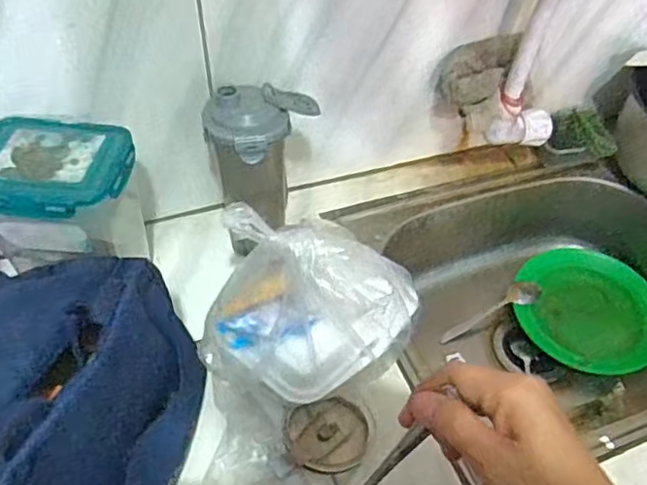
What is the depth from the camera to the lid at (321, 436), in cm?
56.9
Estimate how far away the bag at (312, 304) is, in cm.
57.2
